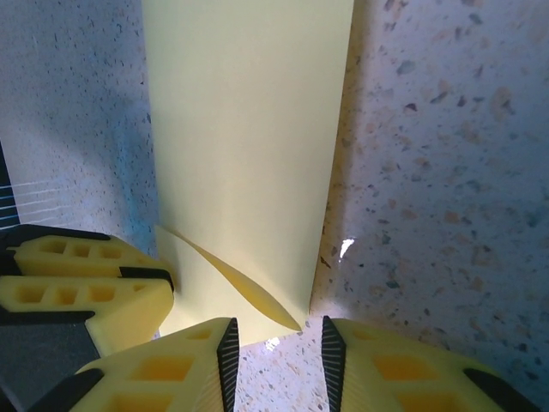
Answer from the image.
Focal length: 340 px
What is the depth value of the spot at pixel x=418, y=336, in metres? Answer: Maybe 0.082 m.
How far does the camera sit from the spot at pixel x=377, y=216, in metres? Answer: About 0.083 m from the camera.
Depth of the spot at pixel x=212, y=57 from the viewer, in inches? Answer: Approximately 4.5 in.
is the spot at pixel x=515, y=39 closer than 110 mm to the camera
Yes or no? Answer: Yes
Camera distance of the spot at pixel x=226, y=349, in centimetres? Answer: Depth: 7.7 cm.
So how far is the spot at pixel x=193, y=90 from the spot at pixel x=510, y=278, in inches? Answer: I'd say 4.5 in.
